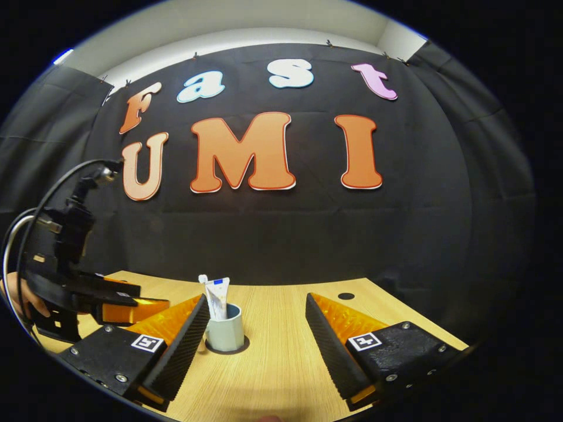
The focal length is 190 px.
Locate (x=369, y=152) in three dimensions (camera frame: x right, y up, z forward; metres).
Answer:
(0.305, 0.222, 0.557)

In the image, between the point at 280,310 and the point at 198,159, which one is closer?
the point at 280,310

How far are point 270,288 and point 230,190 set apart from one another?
39.1 cm

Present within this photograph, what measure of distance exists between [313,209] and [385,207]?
254 mm

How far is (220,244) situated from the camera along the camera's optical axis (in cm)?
59.6

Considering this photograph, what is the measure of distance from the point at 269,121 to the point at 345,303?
0.68 m

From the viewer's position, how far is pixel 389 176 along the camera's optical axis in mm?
559

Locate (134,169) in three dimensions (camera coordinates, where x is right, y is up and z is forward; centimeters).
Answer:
(-61.5, 21.3, 59.2)

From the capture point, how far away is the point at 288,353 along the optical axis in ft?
0.80

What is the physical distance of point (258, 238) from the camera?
59.1 centimetres

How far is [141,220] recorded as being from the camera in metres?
0.60

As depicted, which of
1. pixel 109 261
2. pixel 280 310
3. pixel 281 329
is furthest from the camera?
pixel 109 261

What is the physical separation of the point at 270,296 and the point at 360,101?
839mm

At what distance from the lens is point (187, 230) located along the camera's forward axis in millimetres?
598

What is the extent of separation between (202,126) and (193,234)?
452 millimetres

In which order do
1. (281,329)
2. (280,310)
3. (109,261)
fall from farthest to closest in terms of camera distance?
(109,261) > (280,310) > (281,329)

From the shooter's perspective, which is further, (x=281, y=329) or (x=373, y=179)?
(x=373, y=179)

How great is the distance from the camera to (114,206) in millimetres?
581

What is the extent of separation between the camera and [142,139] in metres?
0.59

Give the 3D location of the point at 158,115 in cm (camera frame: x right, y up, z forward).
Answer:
(-51.4, 48.7, 58.4)

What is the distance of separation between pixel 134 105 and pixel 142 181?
524mm

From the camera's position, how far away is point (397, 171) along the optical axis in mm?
557

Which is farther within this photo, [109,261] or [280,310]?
[109,261]
